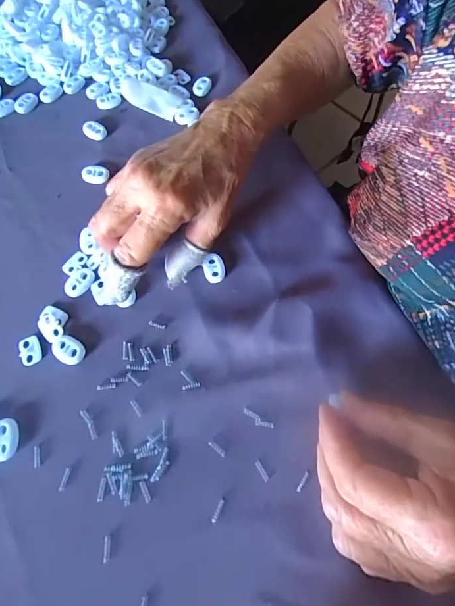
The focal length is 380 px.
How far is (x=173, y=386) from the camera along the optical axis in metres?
0.269

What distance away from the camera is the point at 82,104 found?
327mm

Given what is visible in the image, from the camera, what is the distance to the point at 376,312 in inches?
10.71

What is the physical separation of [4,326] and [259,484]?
197 millimetres

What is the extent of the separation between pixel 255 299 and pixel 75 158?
196mm

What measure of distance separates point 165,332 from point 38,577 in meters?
0.141

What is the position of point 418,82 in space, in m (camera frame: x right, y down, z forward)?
(0.116, -0.134, 0.204)

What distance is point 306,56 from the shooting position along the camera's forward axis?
256mm

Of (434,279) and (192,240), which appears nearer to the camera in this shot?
(434,279)

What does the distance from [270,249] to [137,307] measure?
0.107 metres

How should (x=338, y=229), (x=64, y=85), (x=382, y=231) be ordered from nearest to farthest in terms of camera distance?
(x=382, y=231) → (x=338, y=229) → (x=64, y=85)

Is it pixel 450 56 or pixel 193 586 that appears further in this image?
pixel 193 586

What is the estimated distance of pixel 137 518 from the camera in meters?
0.256

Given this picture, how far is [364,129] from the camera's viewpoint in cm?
71.9

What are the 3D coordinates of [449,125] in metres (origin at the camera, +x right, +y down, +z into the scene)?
(0.121, -0.097, 0.189)

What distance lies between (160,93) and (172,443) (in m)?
0.283

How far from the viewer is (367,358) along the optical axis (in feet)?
0.874

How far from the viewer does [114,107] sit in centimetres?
32.4

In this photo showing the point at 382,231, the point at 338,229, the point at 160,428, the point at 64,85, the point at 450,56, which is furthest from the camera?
the point at 64,85

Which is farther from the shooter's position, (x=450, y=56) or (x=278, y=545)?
(x=278, y=545)

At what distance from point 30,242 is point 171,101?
171 millimetres

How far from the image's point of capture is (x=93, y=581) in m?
0.248

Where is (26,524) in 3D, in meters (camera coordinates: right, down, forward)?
(-0.114, 0.118, 0.256)
